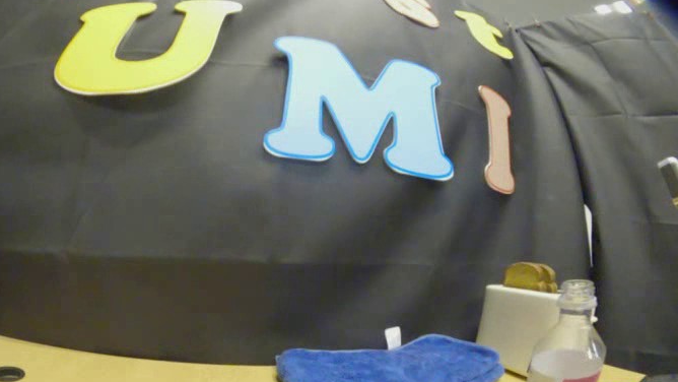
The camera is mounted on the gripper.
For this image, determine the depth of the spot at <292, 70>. Its depth is about 592 mm.
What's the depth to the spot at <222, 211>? Roughly 475 mm from the viewpoint.
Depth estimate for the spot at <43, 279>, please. That's 338 mm.
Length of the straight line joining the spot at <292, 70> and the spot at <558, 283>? roughly 885 mm
